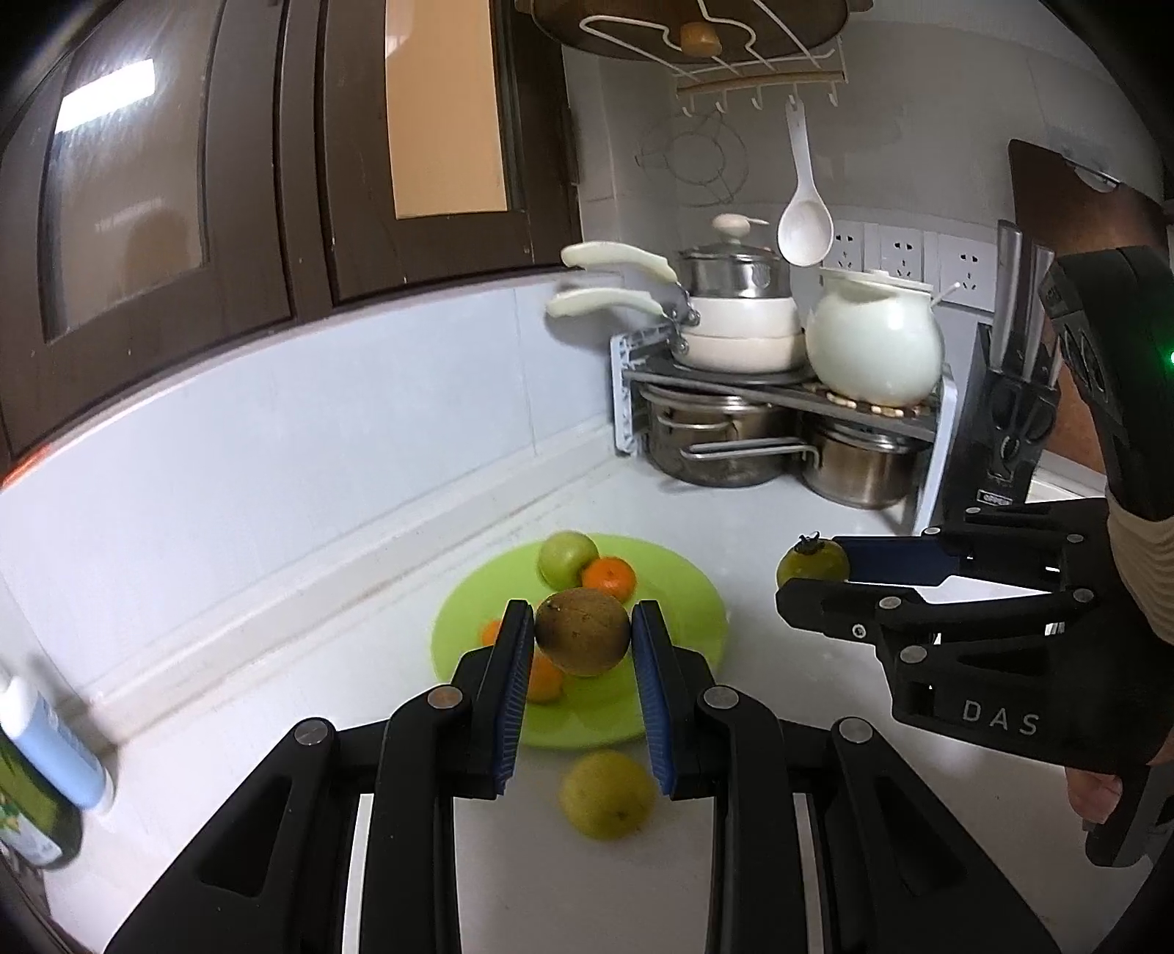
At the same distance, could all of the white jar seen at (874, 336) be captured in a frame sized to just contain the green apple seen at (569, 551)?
no
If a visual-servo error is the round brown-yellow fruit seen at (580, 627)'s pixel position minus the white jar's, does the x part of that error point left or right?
left
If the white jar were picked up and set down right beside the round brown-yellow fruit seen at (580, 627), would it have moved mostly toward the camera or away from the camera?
toward the camera
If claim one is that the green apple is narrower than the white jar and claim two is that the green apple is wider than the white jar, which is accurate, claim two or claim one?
claim one
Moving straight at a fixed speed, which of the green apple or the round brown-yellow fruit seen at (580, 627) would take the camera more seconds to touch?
the green apple
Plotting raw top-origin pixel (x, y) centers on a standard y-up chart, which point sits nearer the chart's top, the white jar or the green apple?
the green apple
